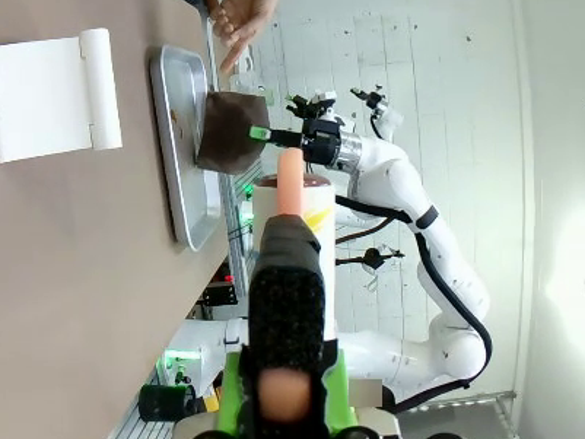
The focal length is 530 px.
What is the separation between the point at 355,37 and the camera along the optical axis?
11.981 feet

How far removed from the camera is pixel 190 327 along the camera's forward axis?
1.16 meters

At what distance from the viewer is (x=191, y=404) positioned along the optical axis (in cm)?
107.3

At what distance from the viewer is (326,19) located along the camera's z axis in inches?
143.61

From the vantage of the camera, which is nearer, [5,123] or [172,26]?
[5,123]

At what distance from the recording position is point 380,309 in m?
4.03

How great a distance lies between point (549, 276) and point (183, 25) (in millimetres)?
3245

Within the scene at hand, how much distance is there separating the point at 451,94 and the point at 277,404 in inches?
151.33

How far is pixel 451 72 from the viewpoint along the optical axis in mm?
3618

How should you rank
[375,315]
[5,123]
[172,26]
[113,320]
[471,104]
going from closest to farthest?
[5,123], [113,320], [172,26], [471,104], [375,315]

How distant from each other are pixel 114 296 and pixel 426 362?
29.33 inches

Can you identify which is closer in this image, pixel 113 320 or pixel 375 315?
pixel 113 320

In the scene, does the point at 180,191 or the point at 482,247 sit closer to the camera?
the point at 180,191

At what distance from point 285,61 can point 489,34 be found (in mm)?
1522

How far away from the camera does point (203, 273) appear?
1044mm

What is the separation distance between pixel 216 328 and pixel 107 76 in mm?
818

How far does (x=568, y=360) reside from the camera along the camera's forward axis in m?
3.07

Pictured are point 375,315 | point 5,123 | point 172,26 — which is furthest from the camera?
point 375,315

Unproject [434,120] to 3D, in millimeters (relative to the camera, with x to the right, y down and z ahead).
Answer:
(1031, -710, 3708)

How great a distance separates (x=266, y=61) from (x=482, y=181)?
1813 millimetres

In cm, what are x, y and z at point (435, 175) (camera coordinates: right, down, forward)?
(105.3, -31.6, 379.5)

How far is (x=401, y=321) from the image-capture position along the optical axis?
4.04 m

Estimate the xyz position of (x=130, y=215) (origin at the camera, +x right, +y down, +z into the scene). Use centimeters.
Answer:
(-22.1, -0.6, 70.1)
